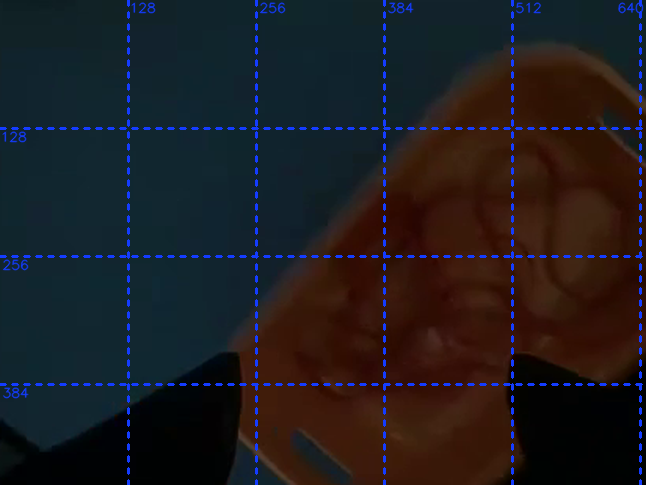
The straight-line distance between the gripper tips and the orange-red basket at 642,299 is 11.6 centimeters.
